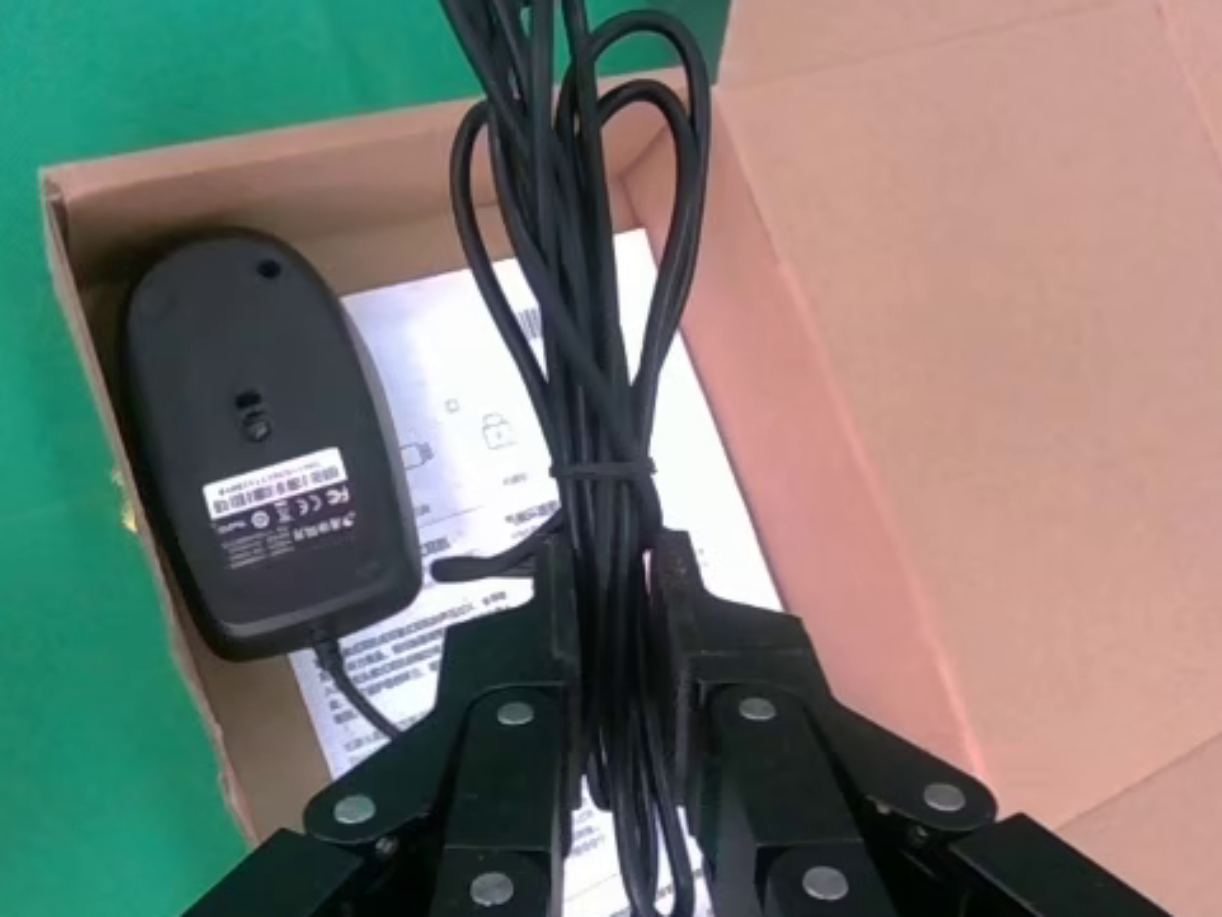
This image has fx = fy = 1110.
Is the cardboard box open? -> Yes, the cardboard box is open.
Set the gripper width for the mouse @ 262,450: how wide is it? In m, please. -> 0.060m.
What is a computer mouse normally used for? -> Moving a cursor and clicking
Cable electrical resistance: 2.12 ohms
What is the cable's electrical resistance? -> The cable's electrical resistance is 2.12 ohms.
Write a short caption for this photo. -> A black gripper holds a bundled cable over an open box with a computer mouse inside.
